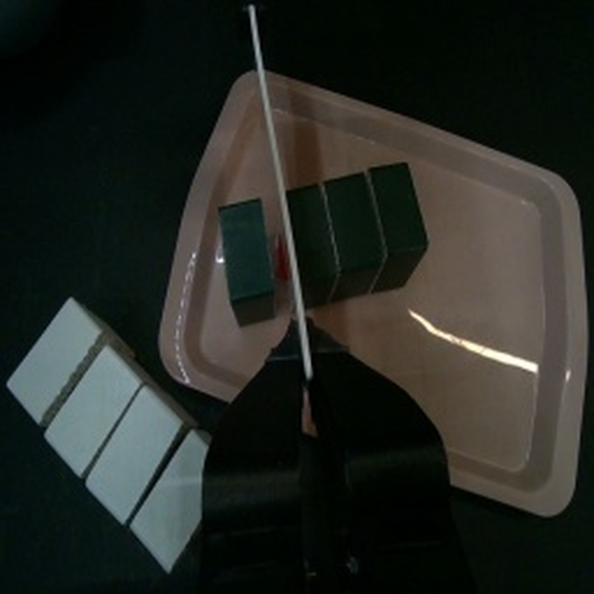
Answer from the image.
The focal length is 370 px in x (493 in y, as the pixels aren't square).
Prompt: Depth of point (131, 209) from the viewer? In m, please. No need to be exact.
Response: about 0.20 m

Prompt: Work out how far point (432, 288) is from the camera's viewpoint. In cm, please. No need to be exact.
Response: about 20 cm

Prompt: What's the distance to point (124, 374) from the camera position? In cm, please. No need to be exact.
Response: about 15 cm

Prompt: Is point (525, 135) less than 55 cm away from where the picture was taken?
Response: yes

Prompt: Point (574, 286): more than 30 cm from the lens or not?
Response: no

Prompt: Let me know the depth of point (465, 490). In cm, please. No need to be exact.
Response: about 19 cm

